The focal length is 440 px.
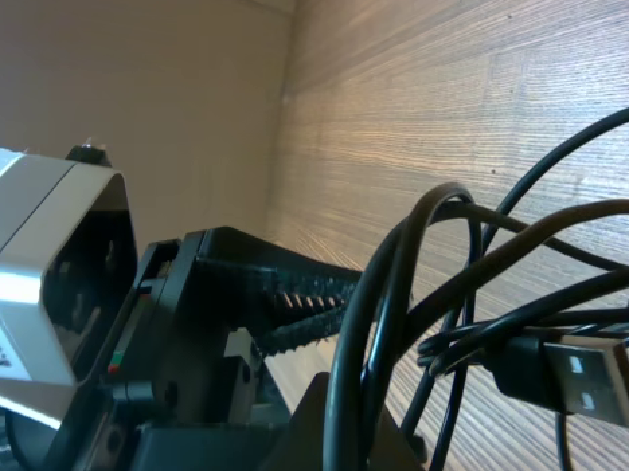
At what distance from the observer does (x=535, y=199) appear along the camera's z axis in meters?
0.285

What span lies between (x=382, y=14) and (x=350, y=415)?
0.544m

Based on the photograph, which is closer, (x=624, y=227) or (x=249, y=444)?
(x=249, y=444)

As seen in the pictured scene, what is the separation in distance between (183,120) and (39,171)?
782mm

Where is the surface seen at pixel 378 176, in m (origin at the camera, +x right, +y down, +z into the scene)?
(0.074, -0.067, 0.493)

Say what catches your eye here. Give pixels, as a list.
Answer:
- USB plug (579, 376)

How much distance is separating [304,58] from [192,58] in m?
0.208

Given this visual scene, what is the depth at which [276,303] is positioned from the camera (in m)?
0.166

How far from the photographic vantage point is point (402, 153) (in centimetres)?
45.0

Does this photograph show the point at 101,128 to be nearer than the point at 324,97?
No

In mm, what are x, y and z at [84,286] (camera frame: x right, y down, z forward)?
(-57, 13, 112)

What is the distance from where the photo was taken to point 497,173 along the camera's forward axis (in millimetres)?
319

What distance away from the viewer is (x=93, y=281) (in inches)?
4.63

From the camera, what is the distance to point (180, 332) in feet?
0.476

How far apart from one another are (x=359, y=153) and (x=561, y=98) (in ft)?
0.952

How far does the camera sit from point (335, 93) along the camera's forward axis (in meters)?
0.637

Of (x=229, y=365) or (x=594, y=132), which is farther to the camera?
(x=594, y=132)

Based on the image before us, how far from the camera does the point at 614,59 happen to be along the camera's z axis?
240mm
